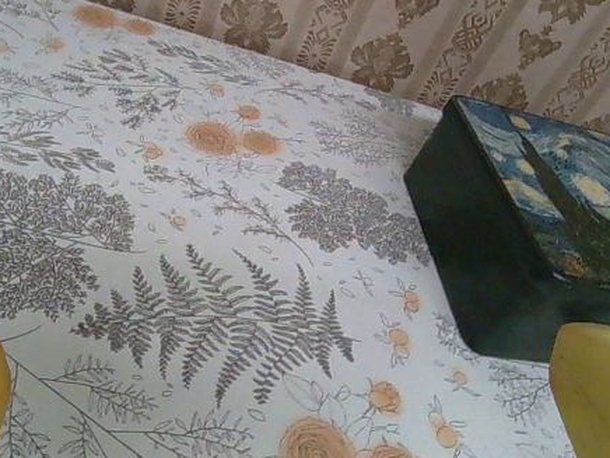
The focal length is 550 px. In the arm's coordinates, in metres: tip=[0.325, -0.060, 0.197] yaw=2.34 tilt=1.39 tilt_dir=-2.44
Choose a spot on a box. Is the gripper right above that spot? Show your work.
Box: at (557, 223)
Where the gripper would land: below the image
Offset right in the image ≈ 0.216 m
Offset up in the image ≈ 0.190 m
Image right, in the arm's axes = (cos(yaw), sin(yaw)) = (cos(2.34), sin(2.34)) = (-0.696, 0.718)
Image up, in the arm's axes = (-sin(yaw), cos(yaw)) = (-0.718, -0.696)
Move = offset right × image right + offset up × image up = 0.216 × (-0.696, 0.718) + 0.190 × (-0.718, -0.696) = (-0.287, 0.023) m
New position = tip + move = (0.325, -0.060) + (-0.287, 0.023) = (0.038, -0.037) m
Length of the move = √((-0.287)² + 0.023²) = 0.288 m
Lined up (within 0.02 m)? 0.288 ≥ 0.02, so no
